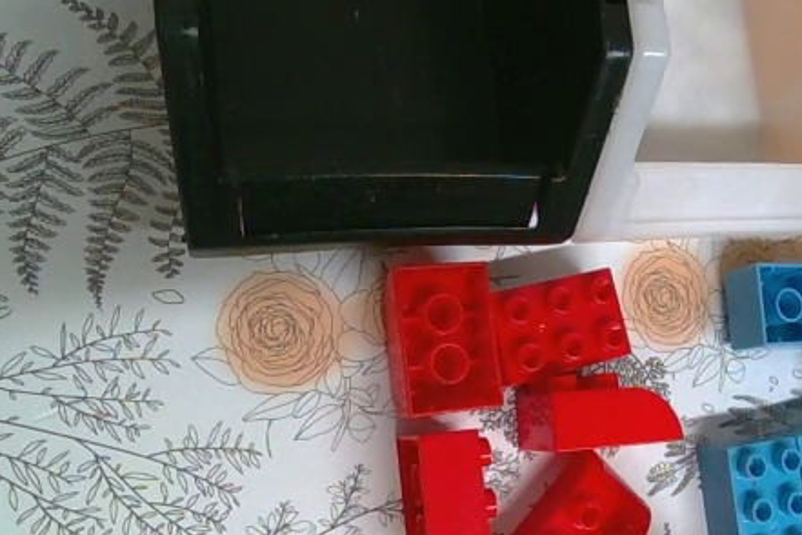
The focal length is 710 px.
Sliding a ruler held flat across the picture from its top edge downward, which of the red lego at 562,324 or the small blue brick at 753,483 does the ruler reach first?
the red lego
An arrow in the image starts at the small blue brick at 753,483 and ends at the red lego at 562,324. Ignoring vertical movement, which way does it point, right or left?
left
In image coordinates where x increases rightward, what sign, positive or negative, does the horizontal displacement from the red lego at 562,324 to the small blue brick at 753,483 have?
positive
